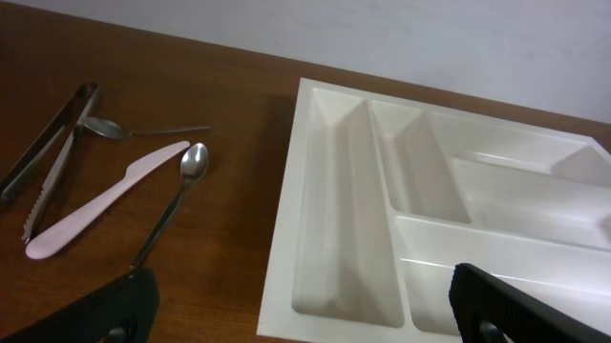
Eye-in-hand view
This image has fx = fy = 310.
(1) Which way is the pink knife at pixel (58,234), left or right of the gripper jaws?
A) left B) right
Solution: A
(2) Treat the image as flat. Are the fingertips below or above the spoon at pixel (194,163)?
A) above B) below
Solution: B
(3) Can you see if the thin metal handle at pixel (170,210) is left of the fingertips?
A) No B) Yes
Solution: B
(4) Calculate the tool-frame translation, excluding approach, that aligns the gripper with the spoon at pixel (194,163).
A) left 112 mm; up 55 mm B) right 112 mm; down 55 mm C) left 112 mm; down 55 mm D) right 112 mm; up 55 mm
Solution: C
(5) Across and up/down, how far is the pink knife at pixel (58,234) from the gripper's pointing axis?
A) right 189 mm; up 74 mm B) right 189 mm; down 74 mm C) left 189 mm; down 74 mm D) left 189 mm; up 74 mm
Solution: C
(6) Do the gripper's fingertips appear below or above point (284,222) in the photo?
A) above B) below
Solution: B
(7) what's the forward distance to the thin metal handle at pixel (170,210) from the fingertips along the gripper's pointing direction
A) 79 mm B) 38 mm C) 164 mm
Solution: C
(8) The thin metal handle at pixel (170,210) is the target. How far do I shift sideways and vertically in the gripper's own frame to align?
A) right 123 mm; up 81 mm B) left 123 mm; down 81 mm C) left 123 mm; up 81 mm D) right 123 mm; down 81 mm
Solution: B
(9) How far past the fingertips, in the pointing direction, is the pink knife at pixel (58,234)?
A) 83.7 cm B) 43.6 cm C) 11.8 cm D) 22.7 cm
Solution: C
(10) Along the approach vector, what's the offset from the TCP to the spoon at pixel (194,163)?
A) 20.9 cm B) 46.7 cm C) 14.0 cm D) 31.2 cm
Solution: A
